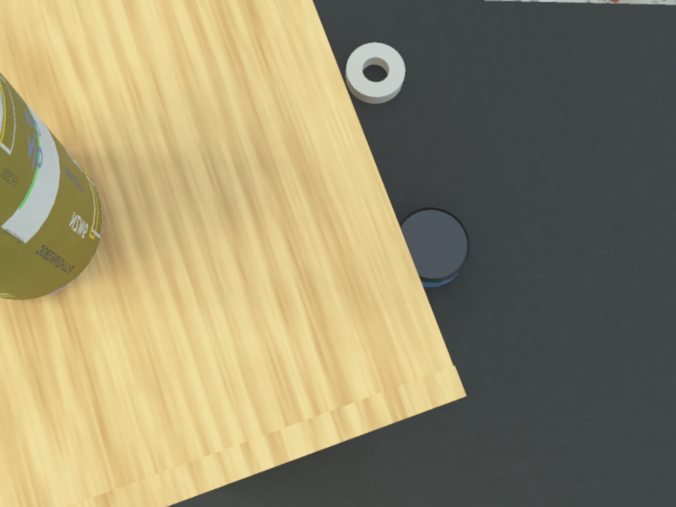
[request] Work out how far the can near 435,244 is from the camera's viewpoint. Report lengths in cm.
[reply] Approximately 86.4cm.
[request] Do you think point 505,213 or point 39,70 is closer to the camera?
[reply] The nearer one is point 39,70.
[request] Point 264,195 is how far from the camera in cm?
[reply] 34.5cm or so.
[request] From where this photo was taken, how far away is point 462,204 in cm?
[reply] Close to 91.2cm.
[request] Calculate the distance from point 356,68 to the can near 435,244. Report lengths in cm.
[reply] Approximately 23.1cm.
